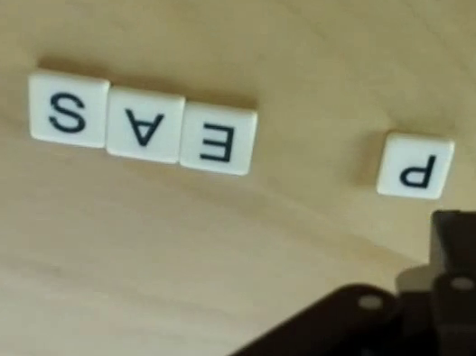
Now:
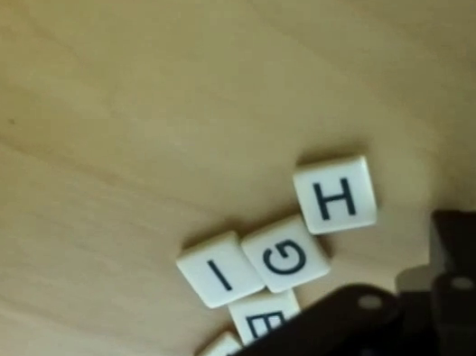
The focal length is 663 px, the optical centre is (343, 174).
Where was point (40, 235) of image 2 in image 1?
out of view
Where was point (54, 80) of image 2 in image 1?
out of view
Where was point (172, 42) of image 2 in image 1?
out of view
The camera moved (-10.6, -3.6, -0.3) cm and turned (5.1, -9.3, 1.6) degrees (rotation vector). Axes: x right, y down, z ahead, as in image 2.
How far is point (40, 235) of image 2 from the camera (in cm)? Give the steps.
Same point in image 1: out of view, so can't triangulate
Estimated depth ≈ 18.3 cm
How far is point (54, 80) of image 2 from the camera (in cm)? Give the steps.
Same point in image 1: out of view, so can't triangulate
Estimated depth ≈ 16.1 cm
